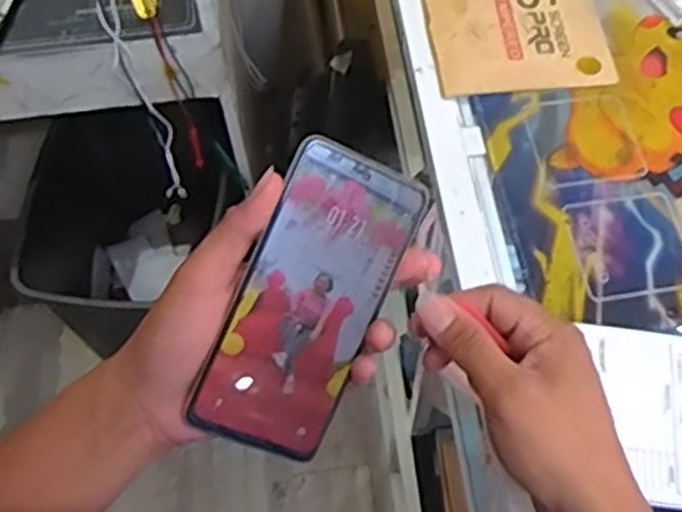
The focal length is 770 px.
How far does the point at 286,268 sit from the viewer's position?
0.397m

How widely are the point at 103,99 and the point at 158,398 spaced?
0.757 meters

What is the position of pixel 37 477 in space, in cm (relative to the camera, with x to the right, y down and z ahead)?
(-15.5, 11.3, 40.2)

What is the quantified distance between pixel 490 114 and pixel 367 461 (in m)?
1.017

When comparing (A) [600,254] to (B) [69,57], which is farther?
(B) [69,57]

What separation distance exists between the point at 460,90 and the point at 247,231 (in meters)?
0.257

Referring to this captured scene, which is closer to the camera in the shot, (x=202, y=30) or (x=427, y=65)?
(x=427, y=65)

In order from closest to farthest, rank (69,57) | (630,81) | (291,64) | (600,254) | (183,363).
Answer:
1. (183,363)
2. (600,254)
3. (630,81)
4. (69,57)
5. (291,64)

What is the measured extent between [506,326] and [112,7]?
75.3 centimetres

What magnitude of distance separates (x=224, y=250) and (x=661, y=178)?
1.069 ft

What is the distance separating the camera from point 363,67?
106.1 cm

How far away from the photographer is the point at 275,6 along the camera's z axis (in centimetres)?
153.9

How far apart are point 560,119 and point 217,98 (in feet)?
2.045

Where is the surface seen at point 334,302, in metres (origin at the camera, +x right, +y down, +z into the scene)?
(-0.003, 0.024, 0.405)

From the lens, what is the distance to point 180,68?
1.029 metres

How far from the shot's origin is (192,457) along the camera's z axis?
1.437 m

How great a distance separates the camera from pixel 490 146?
55.6cm

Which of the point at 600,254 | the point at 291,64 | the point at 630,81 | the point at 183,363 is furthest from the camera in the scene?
the point at 291,64

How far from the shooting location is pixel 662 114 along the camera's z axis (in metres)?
0.560

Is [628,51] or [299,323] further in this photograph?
[628,51]

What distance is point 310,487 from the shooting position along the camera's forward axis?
4.767ft

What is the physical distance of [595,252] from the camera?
20.09 inches

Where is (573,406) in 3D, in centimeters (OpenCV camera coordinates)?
(11.1, 7.1, 36.0)
